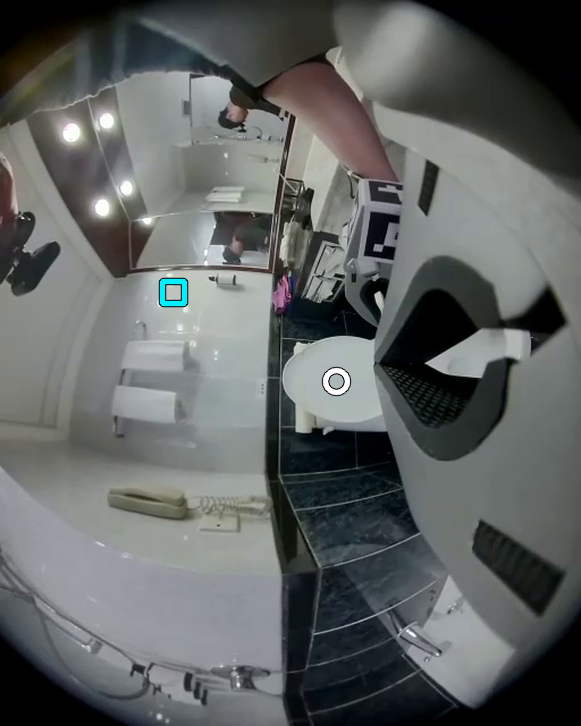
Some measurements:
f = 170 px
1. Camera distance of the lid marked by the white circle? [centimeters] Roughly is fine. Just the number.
66
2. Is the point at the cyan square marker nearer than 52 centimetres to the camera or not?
Nope
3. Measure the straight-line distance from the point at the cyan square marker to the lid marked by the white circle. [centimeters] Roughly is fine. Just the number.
107
